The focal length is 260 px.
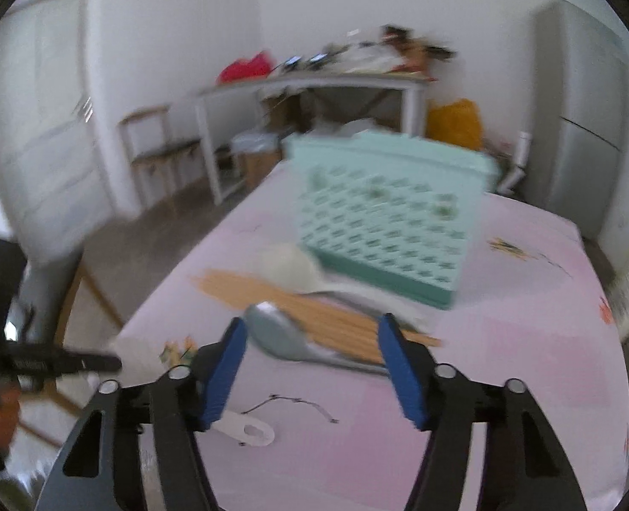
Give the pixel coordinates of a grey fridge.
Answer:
[581, 117]

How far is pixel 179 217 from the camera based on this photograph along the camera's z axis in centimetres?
141.3

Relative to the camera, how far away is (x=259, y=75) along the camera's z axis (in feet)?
3.449

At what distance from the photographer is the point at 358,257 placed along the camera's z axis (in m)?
0.258

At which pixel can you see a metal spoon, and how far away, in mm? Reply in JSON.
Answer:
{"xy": [280, 331], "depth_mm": 206}

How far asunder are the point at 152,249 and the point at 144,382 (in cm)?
121.0

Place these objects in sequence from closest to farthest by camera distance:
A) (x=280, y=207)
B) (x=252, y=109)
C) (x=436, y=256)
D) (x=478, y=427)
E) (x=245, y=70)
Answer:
(x=478, y=427), (x=436, y=256), (x=280, y=207), (x=245, y=70), (x=252, y=109)

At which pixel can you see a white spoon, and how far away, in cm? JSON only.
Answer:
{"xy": [292, 265], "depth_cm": 26.8}

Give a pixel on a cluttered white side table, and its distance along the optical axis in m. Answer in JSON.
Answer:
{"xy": [320, 80], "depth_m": 0.850}

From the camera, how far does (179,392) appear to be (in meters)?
0.063

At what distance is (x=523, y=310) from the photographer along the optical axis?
0.736ft

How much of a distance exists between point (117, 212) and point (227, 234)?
5.920ft

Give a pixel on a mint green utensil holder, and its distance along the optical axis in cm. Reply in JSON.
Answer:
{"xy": [390, 227], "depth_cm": 21.9}

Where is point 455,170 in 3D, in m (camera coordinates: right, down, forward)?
(0.102, -0.062, 0.162)

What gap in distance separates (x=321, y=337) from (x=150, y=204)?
1822 millimetres

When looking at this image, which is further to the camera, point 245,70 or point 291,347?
point 245,70

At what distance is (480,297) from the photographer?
0.811 ft

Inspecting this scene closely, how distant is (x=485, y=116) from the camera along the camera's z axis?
147.2 centimetres

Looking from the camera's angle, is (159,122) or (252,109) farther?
(252,109)

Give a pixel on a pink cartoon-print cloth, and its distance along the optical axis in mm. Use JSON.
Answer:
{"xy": [500, 377], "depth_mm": 170}

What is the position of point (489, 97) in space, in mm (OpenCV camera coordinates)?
(1335, -1200, 1372)

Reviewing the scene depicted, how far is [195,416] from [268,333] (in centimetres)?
14.5

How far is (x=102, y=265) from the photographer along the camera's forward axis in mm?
1086
